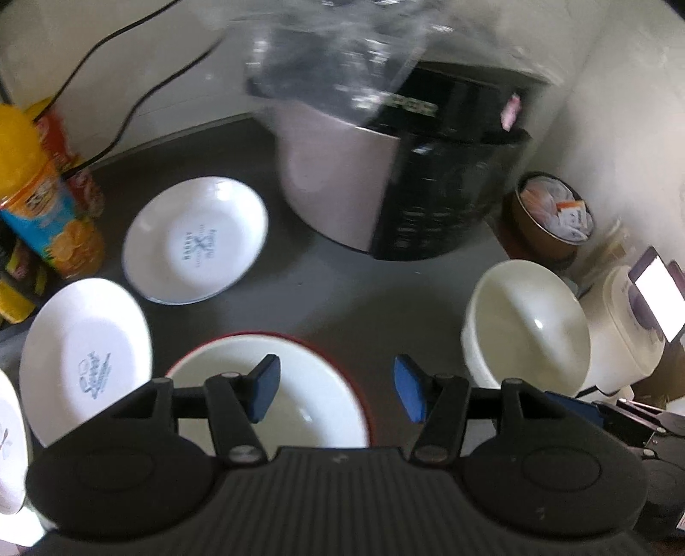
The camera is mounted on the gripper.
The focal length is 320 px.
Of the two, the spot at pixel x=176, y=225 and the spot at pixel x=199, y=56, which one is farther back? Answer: The spot at pixel x=176, y=225.
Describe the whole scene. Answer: A dark countertop holds several white dishes, some with small printed designs, along with a large silver and black appliance under clear plastic. A bottle with a yellow cap and other packaging stand on the left, and a small container filled with odds and ends sits on the right. Black gripper parts fill the bottom of the view.
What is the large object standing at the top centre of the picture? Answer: It is a silver and black kitchen appliance that looks like a rice cooker or pressure cooker, partly covered by clear plastic.
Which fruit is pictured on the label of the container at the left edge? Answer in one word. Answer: Orange
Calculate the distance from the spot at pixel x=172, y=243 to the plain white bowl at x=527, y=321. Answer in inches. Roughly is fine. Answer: 17 inches.
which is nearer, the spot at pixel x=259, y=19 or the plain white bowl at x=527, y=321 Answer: The spot at pixel x=259, y=19.
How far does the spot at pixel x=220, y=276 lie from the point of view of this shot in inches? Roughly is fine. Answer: 13 inches.
